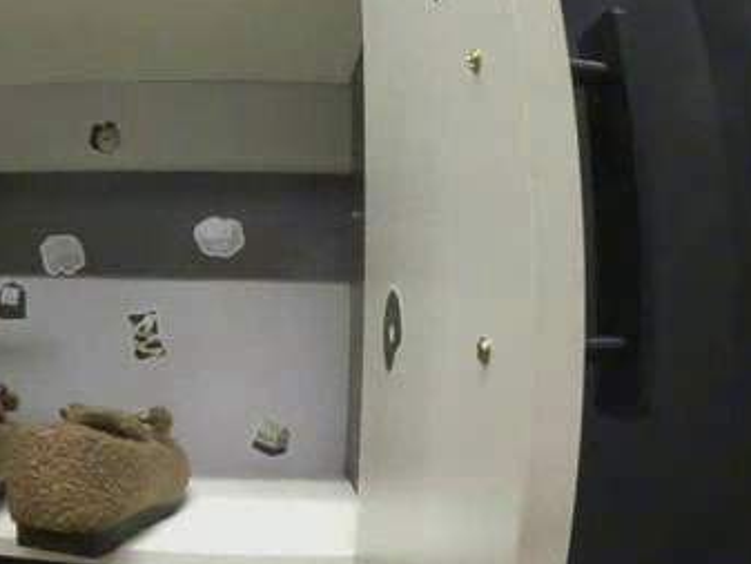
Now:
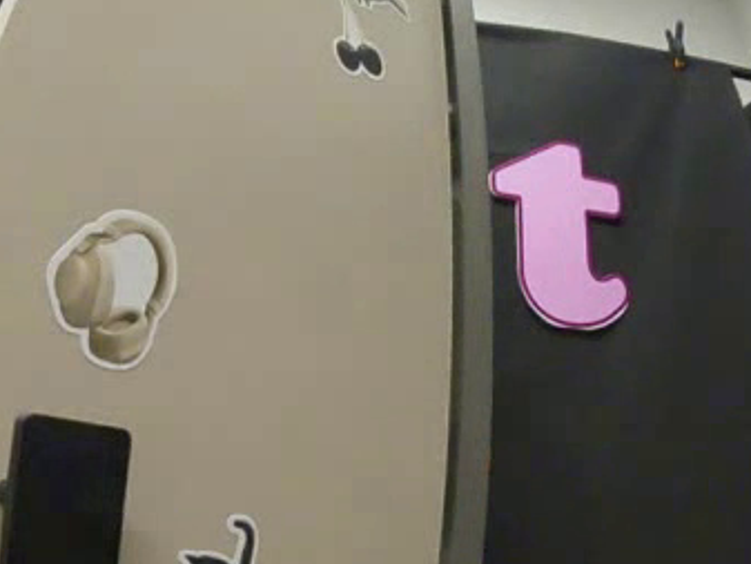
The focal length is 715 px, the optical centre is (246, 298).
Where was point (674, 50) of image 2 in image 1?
out of view
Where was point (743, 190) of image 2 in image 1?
[671, 7]
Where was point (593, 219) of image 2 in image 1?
hidden
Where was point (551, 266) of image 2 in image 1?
hidden
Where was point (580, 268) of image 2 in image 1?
hidden
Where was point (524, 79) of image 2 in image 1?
out of view
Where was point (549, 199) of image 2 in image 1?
hidden
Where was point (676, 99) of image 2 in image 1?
out of view
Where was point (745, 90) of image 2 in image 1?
out of view
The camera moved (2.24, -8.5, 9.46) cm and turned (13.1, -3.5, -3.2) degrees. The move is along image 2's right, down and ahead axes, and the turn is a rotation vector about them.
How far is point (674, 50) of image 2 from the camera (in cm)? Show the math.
Same point in image 1: out of view, so can't triangulate
Depth ≈ 90.1 cm
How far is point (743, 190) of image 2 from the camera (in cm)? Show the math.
Same point in image 1: (671, 7)
Lens distortion: too large to triangulate
Depth ≈ 80.0 cm
